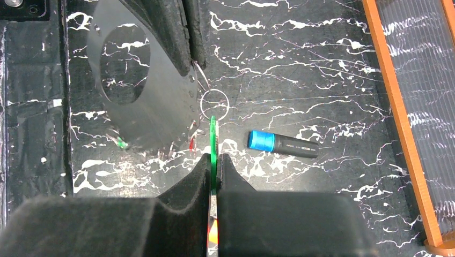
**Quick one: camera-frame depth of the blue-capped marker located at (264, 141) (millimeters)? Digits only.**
325

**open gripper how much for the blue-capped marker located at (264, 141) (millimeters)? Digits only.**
25

